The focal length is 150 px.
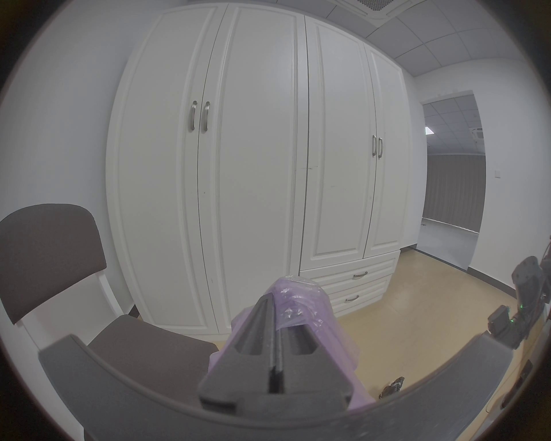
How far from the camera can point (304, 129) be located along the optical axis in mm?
511

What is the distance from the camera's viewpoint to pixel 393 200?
727 millimetres

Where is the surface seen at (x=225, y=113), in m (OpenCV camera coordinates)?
(-0.171, -0.372, 0.428)

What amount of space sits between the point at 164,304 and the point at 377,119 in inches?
54.31

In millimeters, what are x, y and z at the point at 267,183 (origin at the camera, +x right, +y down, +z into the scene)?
(-28, -137, 525)

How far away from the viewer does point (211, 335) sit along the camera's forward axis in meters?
0.630

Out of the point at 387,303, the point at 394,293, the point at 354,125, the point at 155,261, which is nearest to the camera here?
the point at 155,261

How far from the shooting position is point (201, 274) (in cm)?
53.8

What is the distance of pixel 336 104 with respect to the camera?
51.5 cm

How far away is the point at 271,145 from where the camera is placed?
0.496 metres

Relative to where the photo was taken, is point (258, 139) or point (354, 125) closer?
point (258, 139)

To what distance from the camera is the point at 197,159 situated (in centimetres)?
44.5

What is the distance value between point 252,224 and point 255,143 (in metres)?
0.291

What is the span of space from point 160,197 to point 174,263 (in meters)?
0.254

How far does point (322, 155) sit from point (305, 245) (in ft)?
1.255

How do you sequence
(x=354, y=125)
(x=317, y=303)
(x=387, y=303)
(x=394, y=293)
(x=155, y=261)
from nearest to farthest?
(x=317, y=303)
(x=155, y=261)
(x=354, y=125)
(x=387, y=303)
(x=394, y=293)

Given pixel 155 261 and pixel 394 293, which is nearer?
pixel 155 261

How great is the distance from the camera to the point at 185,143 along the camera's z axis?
1.377 ft

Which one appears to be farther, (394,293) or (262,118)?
(394,293)

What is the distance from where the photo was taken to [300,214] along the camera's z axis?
58.7 cm

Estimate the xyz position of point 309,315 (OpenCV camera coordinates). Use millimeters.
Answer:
(18, 50, 71)

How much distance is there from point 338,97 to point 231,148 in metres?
0.524

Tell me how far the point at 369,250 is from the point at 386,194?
12.92 inches
